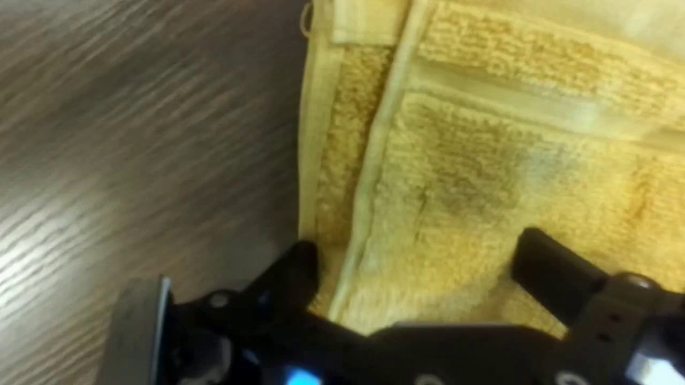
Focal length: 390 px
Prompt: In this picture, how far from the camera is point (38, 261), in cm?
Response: ~13.4 centimeters

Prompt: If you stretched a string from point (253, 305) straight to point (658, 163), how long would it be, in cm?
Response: ~13.9 centimeters

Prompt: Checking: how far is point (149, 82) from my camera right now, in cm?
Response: ~11.4 centimeters

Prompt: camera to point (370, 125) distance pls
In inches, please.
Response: ~4.8 inches

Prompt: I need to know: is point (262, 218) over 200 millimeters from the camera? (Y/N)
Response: N

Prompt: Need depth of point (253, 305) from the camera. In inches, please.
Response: ~3.9 inches

